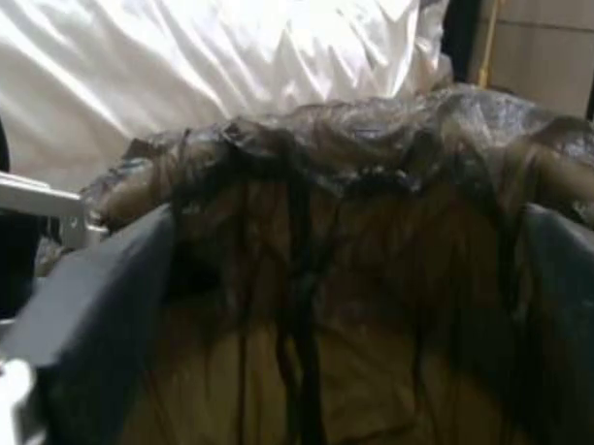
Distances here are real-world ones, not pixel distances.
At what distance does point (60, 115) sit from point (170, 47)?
0.559ft

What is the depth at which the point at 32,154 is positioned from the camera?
0.601m

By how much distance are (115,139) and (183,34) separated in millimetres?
154

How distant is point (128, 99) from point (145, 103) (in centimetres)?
2.5

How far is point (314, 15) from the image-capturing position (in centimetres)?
96.4

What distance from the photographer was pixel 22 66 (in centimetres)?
55.4

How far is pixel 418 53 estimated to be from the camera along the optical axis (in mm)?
1223

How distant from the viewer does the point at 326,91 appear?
945mm

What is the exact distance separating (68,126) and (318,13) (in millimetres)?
544

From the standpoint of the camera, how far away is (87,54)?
0.613 metres

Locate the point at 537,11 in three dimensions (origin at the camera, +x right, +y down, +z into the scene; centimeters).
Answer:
(67.7, -44.7, 130.1)

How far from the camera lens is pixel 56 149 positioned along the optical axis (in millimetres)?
620

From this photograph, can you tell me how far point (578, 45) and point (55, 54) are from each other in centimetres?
125.5

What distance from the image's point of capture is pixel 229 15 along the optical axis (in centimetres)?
77.5

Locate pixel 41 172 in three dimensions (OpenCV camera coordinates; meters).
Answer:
(-0.325, -0.048, 0.609)

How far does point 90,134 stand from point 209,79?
0.193m

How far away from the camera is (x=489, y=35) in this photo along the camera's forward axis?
4.002 ft

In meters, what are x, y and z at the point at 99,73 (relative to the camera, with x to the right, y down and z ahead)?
(-0.260, -0.148, 0.630)
